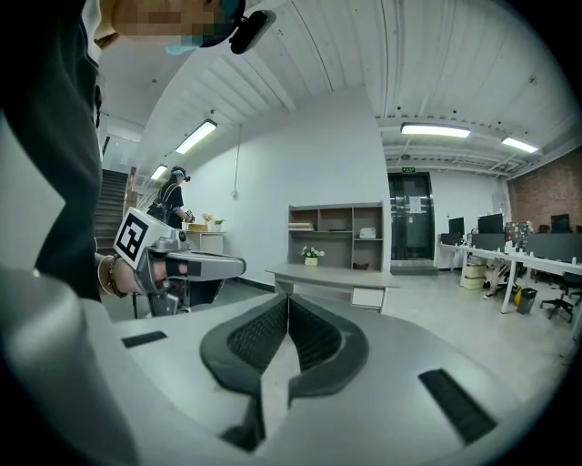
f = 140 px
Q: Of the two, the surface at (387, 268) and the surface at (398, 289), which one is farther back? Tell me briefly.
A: It would be the surface at (398, 289).
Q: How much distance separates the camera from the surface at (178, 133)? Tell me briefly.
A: 191 centimetres from the camera.
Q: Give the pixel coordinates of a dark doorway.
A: (411, 223)
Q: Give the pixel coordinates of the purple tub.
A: I don't see a purple tub.
